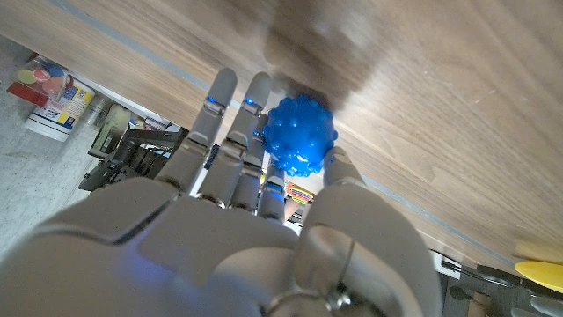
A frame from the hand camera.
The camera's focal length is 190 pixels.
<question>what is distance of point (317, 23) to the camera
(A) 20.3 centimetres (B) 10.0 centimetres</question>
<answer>(B) 10.0 centimetres</answer>
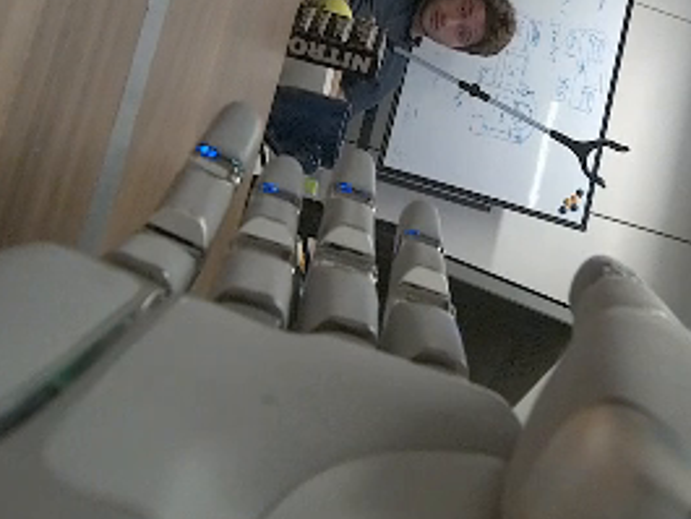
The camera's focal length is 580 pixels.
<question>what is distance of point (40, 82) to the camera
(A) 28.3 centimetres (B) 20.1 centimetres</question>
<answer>(B) 20.1 centimetres</answer>
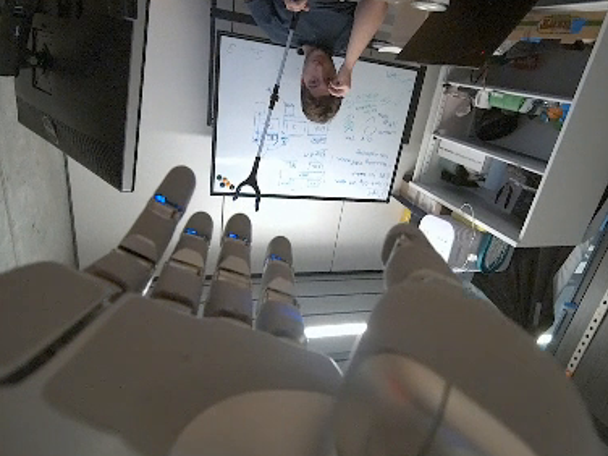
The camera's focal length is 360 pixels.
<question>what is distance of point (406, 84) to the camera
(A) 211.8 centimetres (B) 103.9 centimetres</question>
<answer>(A) 211.8 centimetres</answer>
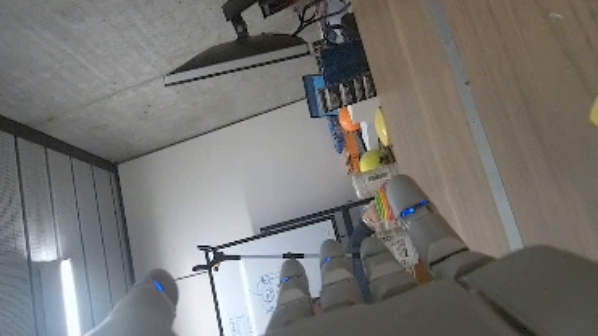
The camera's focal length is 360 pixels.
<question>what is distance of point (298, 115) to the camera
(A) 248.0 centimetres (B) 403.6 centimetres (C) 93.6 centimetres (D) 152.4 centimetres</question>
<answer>(A) 248.0 centimetres</answer>
